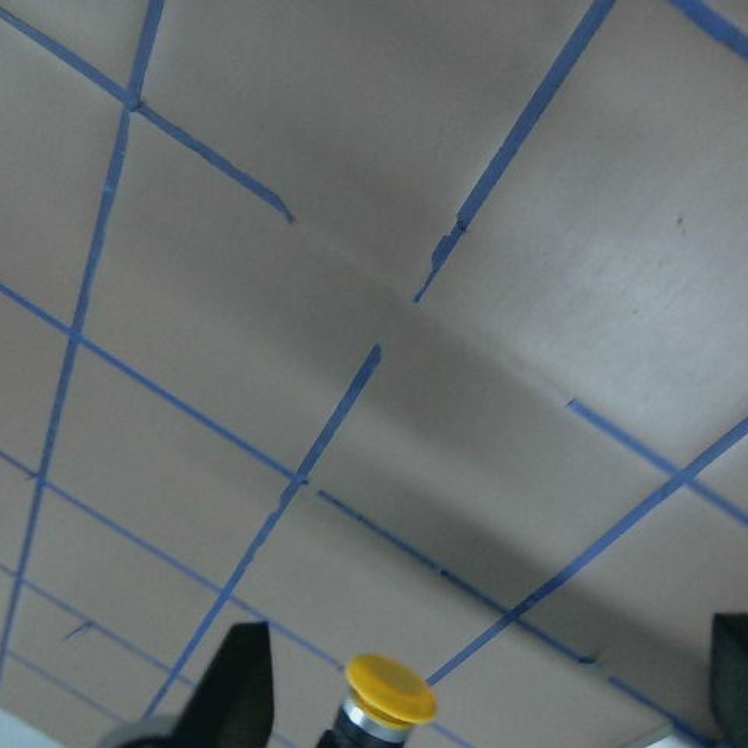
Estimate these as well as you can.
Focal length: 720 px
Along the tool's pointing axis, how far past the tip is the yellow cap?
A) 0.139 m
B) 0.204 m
B) 0.204 m
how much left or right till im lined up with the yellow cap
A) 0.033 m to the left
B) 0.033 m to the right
A) 0.033 m to the left
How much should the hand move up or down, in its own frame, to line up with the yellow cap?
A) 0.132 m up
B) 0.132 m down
B) 0.132 m down
